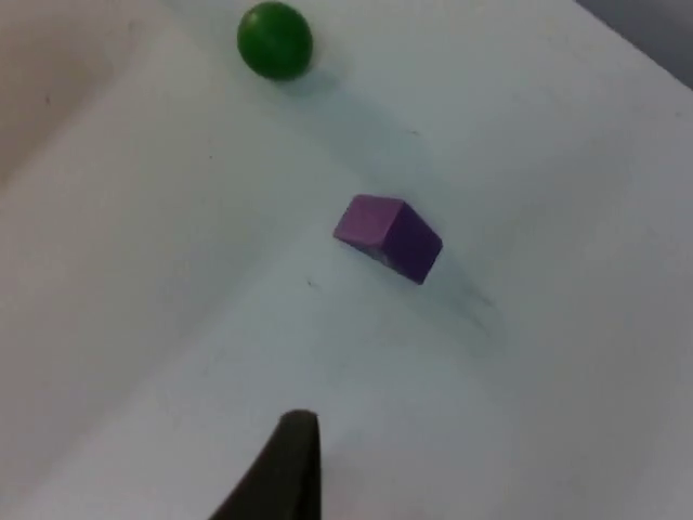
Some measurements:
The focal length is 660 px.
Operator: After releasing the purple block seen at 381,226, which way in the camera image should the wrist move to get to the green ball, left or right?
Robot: left
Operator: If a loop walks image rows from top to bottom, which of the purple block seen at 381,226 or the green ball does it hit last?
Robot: the purple block
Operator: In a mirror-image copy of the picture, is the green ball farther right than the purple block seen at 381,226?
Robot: yes
